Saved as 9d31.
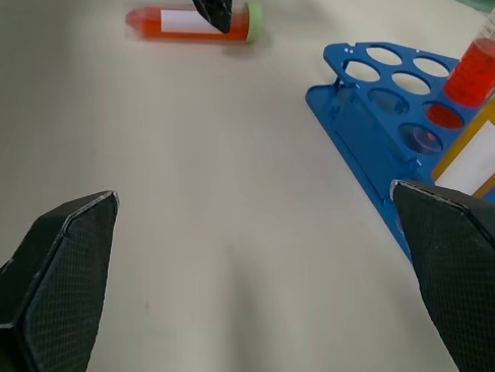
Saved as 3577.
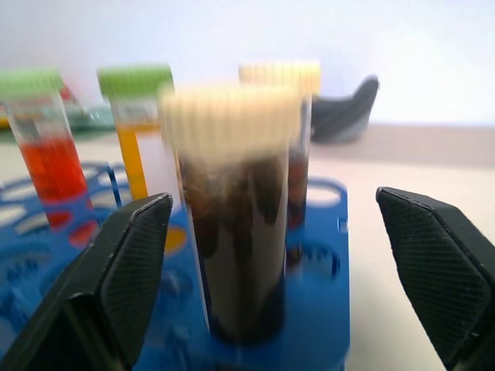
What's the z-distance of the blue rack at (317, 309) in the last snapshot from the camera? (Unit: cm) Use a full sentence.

From the lens, the blue rack at (317, 309) in the last snapshot is about 10.5 cm away.

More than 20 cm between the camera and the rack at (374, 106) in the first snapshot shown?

Yes.

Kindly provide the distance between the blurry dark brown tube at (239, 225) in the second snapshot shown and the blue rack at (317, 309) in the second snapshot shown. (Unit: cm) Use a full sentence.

From the blurry dark brown tube at (239, 225) in the second snapshot shown to the blue rack at (317, 309) in the second snapshot shown it is 4.9 cm.

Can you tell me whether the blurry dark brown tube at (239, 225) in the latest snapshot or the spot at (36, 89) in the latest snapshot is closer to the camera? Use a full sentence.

The blurry dark brown tube at (239, 225) in the latest snapshot and the spot at (36, 89) in the latest snapshot differ in depth, and the closer of them is the blurry dark brown tube at (239, 225) in the latest snapshot.

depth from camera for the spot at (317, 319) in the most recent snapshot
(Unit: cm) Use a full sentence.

The range from the camera to the spot at (317, 319) in the most recent snapshot is 10.1 cm.

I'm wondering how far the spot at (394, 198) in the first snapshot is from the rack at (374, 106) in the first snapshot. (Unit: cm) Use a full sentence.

The distance of the rack at (374, 106) in the first snapshot from the spot at (394, 198) in the first snapshot is about 16.5 cm.

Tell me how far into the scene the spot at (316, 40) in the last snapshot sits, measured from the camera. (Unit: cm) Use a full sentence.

The camera sees the spot at (316, 40) in the last snapshot at a depth of 49.0 cm.

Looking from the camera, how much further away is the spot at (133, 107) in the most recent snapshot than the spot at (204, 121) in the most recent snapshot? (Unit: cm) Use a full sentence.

The difference in camera distance, the spot at (133, 107) in the most recent snapshot minus the spot at (204, 121) in the most recent snapshot, is 7.9 cm.

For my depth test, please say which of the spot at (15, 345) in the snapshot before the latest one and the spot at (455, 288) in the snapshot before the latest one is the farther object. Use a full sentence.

For the spot at (15, 345) in the snapshot before the latest one versus the spot at (455, 288) in the snapshot before the latest one, the deeper object is the spot at (455, 288) in the snapshot before the latest one.

